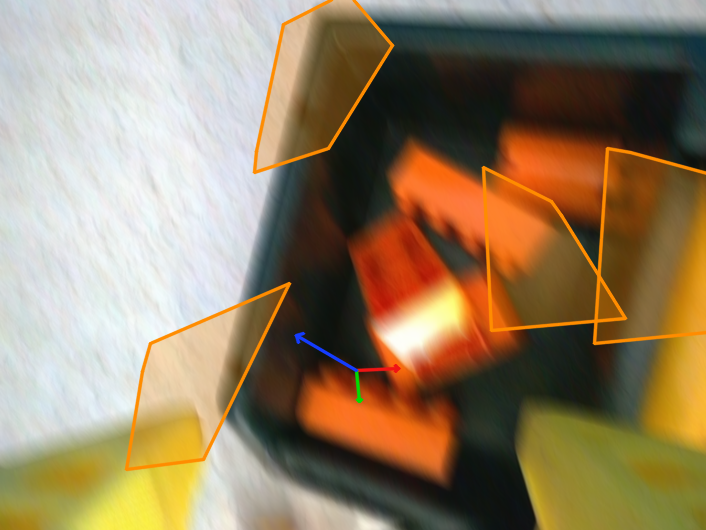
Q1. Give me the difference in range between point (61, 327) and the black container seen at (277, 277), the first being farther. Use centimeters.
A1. Close to 13.9 cm.

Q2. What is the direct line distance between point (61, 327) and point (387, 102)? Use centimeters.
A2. roughly 25.6 cm

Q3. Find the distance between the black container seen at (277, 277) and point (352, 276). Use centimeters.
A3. Somewhere around 6.5 cm.

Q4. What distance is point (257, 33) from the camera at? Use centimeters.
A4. It's 24.6 cm away.

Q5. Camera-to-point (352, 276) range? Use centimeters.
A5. 20.4 cm, roughly.

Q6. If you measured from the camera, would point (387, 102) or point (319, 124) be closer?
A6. Point (319, 124) is nearer the lens.

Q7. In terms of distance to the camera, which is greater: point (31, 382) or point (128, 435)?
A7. Point (31, 382) is farther.

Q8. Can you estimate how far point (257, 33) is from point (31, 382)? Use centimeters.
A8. ~27.0 cm

